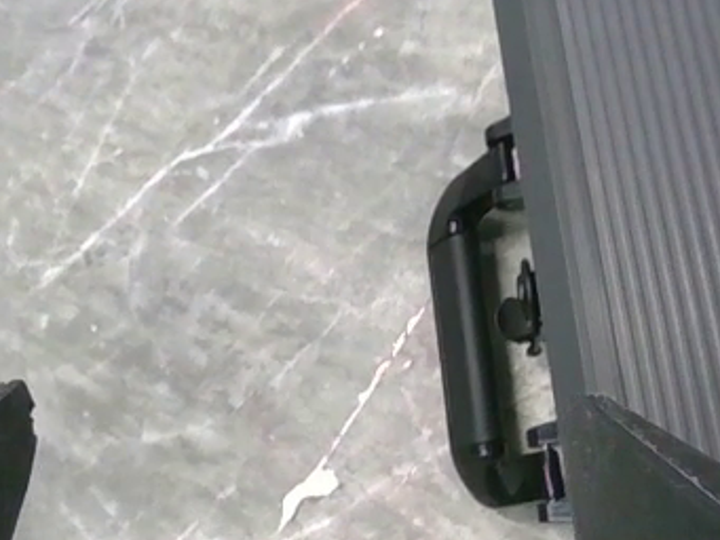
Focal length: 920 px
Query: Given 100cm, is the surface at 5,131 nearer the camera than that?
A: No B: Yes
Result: B
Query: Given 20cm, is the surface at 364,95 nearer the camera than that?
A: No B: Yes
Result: A
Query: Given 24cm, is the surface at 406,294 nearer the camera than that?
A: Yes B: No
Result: B
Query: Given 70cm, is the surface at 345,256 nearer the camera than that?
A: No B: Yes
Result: B
